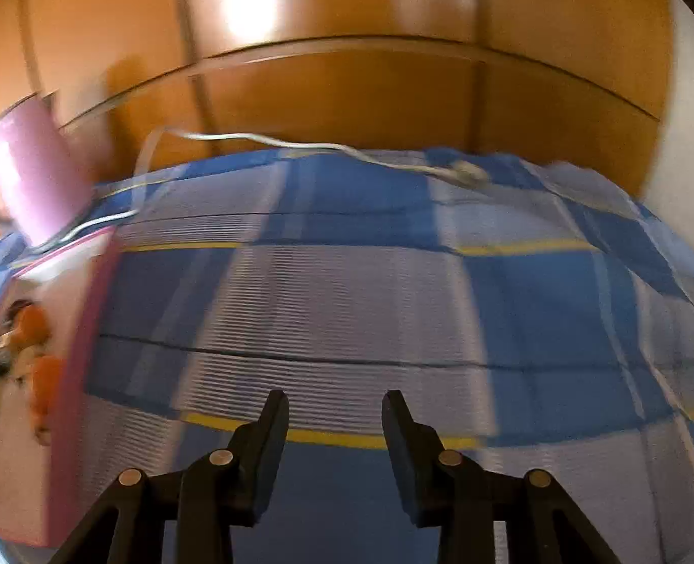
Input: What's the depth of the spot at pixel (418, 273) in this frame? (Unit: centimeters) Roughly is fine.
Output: Depth: 23 cm.
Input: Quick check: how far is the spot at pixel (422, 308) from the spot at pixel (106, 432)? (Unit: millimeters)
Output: They're about 229 mm apart.
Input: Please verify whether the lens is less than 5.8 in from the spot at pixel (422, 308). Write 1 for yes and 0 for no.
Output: 0
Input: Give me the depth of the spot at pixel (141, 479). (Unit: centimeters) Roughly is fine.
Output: It's about 5 cm away.
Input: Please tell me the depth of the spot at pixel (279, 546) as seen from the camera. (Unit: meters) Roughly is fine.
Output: I'd estimate 0.10 m.
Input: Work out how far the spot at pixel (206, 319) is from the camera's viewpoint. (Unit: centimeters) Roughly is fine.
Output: Approximately 20 cm.
